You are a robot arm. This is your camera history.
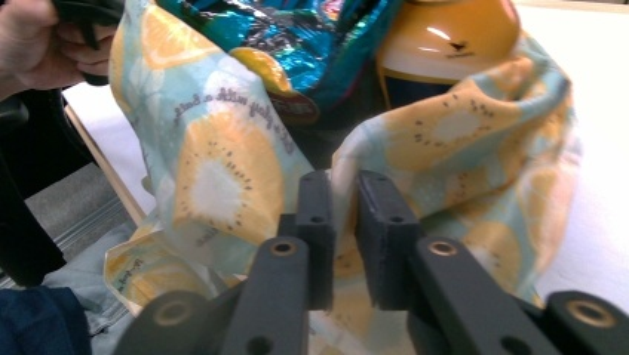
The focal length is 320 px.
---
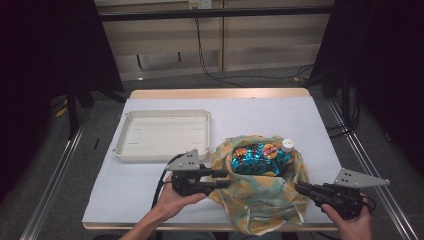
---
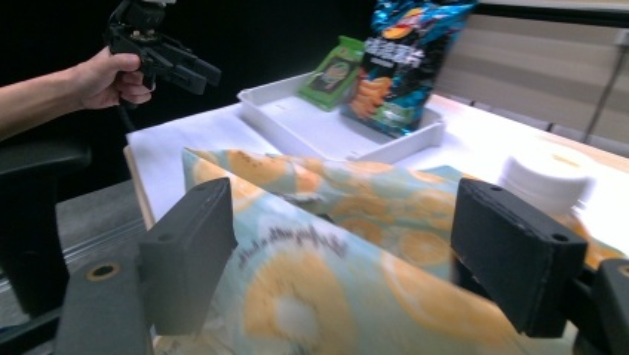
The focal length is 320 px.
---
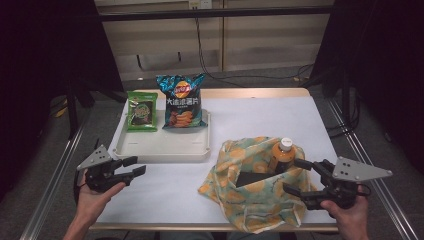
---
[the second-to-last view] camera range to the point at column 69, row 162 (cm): 39.6
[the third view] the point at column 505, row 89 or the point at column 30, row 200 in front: point at column 30, row 200
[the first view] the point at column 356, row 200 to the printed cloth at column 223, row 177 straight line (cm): 4.3
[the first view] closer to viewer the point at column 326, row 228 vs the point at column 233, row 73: point at column 326, row 228
